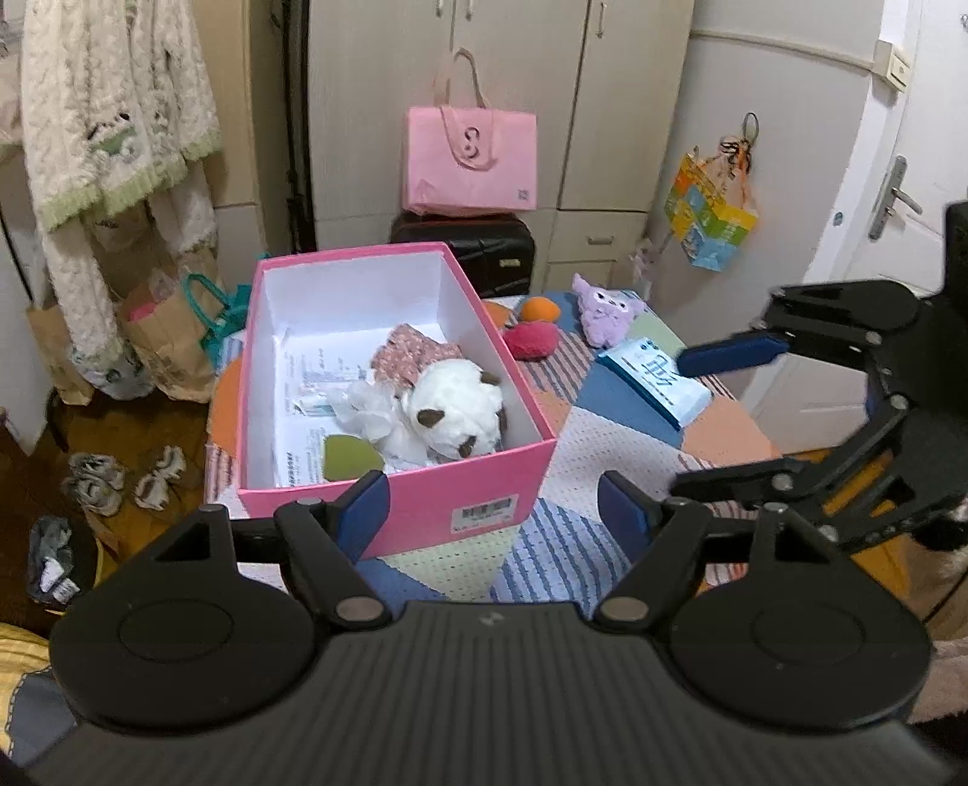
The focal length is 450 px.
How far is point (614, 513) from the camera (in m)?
0.134
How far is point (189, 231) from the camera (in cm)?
97.4
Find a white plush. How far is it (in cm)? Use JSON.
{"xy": [454, 412], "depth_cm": 33.7}
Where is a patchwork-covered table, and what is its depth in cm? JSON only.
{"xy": [611, 448], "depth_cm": 42.6}
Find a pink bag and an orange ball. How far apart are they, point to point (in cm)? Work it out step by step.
Pink bag: pixel (472, 158), depth ~ 97.7 cm
Orange ball: pixel (539, 310), depth ~ 53.7 cm
Gap in the image plane ~ 44.0 cm
Depth gap = 97.7 - 53.7 = 44.0 cm
Distance = sqrt(gap in the image plane**2 + depth gap**2) = sqrt(44.0**2 + 44.0**2) = 62.2 cm
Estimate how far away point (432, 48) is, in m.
0.860
